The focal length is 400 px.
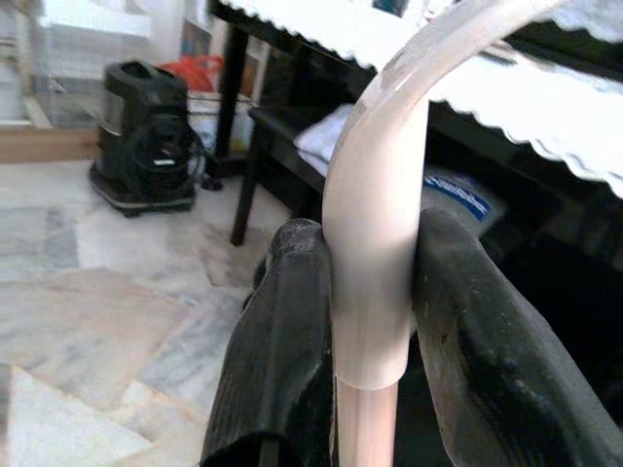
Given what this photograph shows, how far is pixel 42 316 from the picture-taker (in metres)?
0.840

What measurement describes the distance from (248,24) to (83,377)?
0.912 metres

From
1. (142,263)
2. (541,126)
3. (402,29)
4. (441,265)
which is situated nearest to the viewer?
(441,265)

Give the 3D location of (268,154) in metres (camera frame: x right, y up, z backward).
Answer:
(-0.122, 0.184, -0.994)

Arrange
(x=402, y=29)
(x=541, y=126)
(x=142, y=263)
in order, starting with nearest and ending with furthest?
1. (x=541, y=126)
2. (x=402, y=29)
3. (x=142, y=263)

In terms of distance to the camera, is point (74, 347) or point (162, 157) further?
point (162, 157)

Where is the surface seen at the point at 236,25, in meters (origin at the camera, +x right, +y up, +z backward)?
(-0.218, 0.544, -1.058)

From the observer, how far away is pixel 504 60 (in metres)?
0.656

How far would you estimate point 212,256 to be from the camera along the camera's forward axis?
113.9 centimetres

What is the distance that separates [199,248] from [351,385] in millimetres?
1105

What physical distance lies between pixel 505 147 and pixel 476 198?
0.373 ft

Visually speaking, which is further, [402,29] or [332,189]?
[402,29]

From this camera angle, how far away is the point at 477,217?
0.727 m

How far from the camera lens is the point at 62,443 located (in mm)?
676

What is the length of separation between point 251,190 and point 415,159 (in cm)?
106.1

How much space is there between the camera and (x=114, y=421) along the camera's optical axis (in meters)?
0.724

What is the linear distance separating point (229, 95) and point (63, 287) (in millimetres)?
752

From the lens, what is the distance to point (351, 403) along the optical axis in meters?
0.106

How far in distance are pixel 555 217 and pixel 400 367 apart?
0.800 metres

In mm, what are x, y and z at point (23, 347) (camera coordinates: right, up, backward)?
(-592, -246, -785)

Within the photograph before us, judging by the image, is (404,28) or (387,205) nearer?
(387,205)

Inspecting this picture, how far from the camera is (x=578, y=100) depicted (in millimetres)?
599

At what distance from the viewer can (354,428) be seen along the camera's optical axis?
0.361 feet
